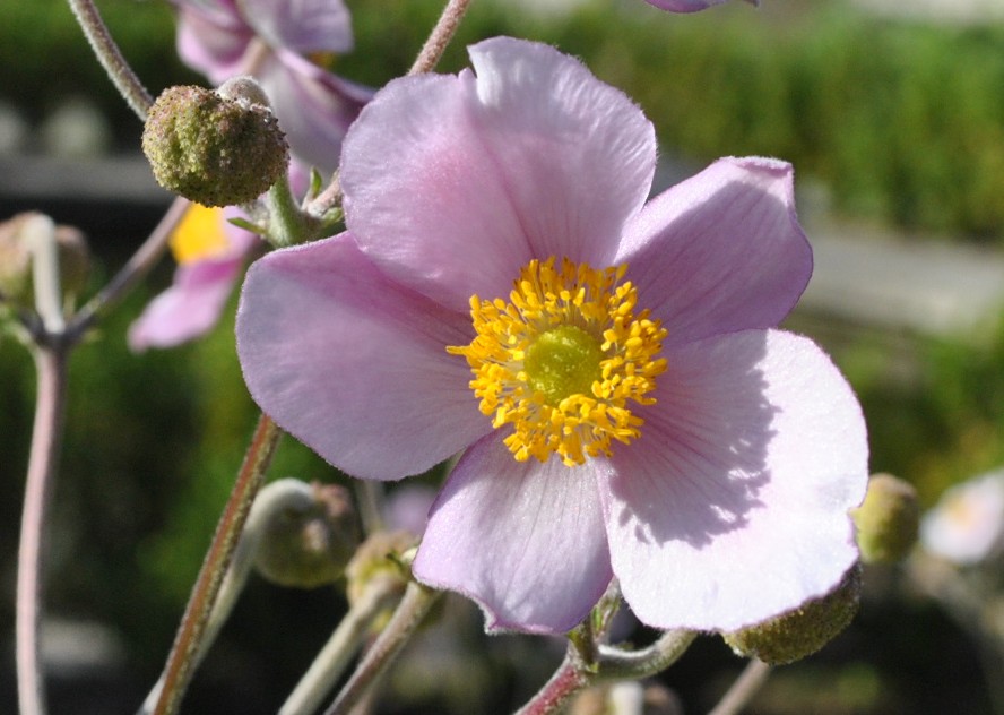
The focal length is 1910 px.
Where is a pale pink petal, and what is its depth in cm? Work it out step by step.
Position in the image: (493, 170)
Opposite edges: (346, 210), (651, 129)
Size in the image = √((651 - 346)² + (210 - 129)²) = 316 px
Physical size ≈ 2.9 cm
Distance = focal length × physical size / size in the image = 1910 × 2.9 / 316 = 17.5 cm
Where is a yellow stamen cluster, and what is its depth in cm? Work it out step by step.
Position in the image: (564, 360)
Opposite edges: (548, 457), (576, 265)
Size in the image = √((576 - 548)² + (457 - 265)²) = 194 px
Physical size ≈ 1.9 cm
Distance = focal length × physical size / size in the image = 1910 × 1.9 / 194 = 18.7 cm
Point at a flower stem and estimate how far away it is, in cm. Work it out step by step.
Position in the image: (129, 272)
Opposite edges: (69, 339), (189, 201)
Size in the image = √((189 - 69)² + (339 - 201)²) = 183 px
Physical size ≈ 2.2 cm
Distance = focal length × physical size / size in the image = 1910 × 2.2 / 183 = 23.0 cm
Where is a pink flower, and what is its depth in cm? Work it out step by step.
Position in the image: (568, 355)
Opposite edges: (346, 165), (834, 582)
Size in the image = √((834 - 346)² + (582 - 165)²) = 642 px
Physical size ≈ 6.0 cm
Distance = focal length × physical size / size in the image = 1910 × 6.0 / 642 = 17.9 cm
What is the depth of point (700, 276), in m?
0.182
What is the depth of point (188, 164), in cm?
16.4
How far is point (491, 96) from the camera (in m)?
0.172
